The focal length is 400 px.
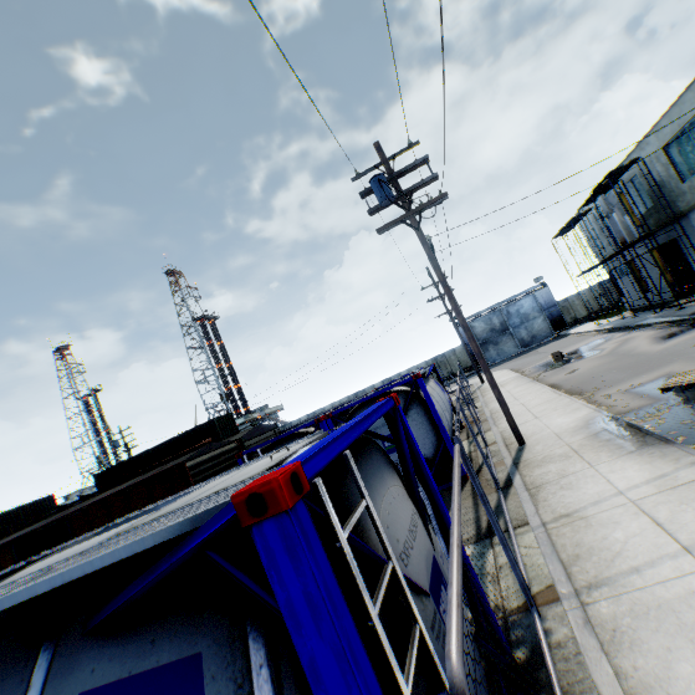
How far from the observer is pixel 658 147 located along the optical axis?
21551 millimetres

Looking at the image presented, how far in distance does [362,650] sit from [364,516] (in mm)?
943

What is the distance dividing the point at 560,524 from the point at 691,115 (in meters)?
23.0

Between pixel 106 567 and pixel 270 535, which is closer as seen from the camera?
pixel 270 535

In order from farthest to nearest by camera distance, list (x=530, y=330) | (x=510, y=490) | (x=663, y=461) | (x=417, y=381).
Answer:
1. (x=530, y=330)
2. (x=417, y=381)
3. (x=510, y=490)
4. (x=663, y=461)

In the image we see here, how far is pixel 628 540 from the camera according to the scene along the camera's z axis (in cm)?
510

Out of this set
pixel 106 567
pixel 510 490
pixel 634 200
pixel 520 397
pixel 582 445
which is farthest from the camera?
pixel 634 200

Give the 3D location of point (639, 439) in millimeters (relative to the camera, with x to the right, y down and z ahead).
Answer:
(5954, 1869, 7845)

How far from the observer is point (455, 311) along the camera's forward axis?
37.5 ft

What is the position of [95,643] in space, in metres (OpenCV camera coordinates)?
(-1.33, 1.57, 2.23)

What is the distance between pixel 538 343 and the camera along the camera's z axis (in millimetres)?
45231

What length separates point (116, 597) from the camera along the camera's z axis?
219cm

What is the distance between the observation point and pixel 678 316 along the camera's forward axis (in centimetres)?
1983

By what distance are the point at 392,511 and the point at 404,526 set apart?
0.46 ft

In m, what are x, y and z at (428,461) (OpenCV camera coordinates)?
(2.17, 3.03, 10.55)

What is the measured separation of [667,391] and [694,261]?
1938 cm

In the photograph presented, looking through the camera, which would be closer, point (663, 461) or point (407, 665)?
point (407, 665)

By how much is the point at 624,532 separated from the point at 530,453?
15.9 feet

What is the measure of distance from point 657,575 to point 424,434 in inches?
255

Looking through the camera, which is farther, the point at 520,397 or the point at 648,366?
the point at 520,397

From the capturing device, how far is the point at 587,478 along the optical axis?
7289 mm

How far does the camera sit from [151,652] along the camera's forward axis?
6.68ft

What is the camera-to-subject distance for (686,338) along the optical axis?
49.8 ft
